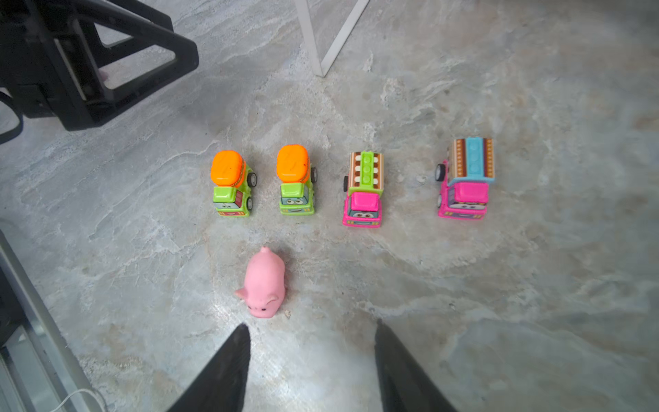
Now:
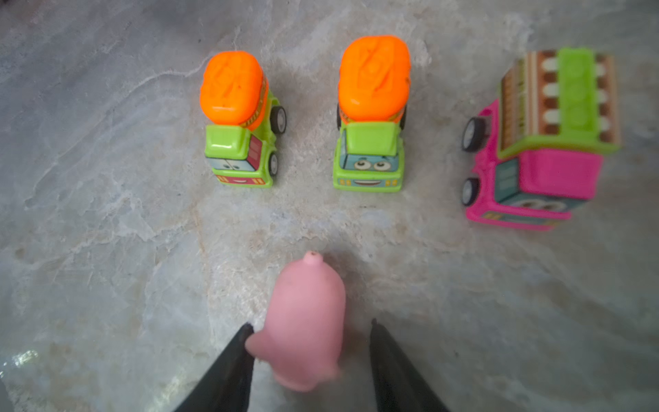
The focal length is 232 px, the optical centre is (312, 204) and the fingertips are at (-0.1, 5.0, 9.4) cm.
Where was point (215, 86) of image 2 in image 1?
[218, 167]
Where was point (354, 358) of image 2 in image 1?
[293, 303]
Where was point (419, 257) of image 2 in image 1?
[324, 247]
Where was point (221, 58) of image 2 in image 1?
[221, 154]
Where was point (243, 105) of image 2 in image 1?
[232, 176]
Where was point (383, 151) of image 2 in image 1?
[297, 195]
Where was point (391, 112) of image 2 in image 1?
[299, 178]
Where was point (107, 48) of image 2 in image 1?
[146, 137]
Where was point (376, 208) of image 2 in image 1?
[304, 223]
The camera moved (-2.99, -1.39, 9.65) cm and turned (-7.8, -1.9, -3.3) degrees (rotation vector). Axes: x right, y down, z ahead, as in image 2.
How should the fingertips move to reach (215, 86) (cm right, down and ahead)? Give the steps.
In image 1: (218, 167)
Lens distortion: small
With the camera's turn undone = (218, 167) rotated by (7.8, 1.9, 3.3) degrees = (227, 129)
Parallax in y = 129 − 86 = 43 px
Pixels from centre = 129 − 204 = -75 px
Depth = (focal length × move down − pixels from centre × move ahead) ÷ parallax = (232 × (-1.39) − (-75) × 9.65) ÷ 43 = (-322.48 − (-723.75)) ÷ 43 = 401.27 ÷ 43 = 9.3 cm
Right of the camera ≈ -3.9 cm
Down from the camera ≈ -4.5 cm
Offset = (right, down, depth) − fingertips = (-3.9, -4.5, 9.3) − (-0.1, 5.0, 9.4) = (-3.8, -9.5, -0.1) cm
Would closing now pinch that exact spot? no
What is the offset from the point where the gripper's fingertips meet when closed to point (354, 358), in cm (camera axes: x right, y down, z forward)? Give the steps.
In image 1: (293, 303)
Lens distortion: small
With the camera's turn undone = (293, 303) rotated by (7.8, 1.9, 3.3) degrees = (297, 266)
Parallax in y = 266 − 358 = -92 px
Pixels from centre = 266 − 204 = 62 px
Depth = (focal length × move down − pixels from centre × move ahead) ÷ parallax = (232 × (-1.39) − 62 × 9.65) ÷ (-92) = (-322.48 − 598.3) ÷ (-92) = -920.78 ÷ (-92) = 10.0 cm
Right of the camera ≈ 1.9 cm
Down from the camera ≈ 6.2 cm
Offset = (right, down, depth) − fingertips = (1.9, 6.2, 10.0) − (-0.1, 5.0, 9.4) = (2.0, 1.2, 0.6) cm
Would closing now pinch that exact spot? maybe
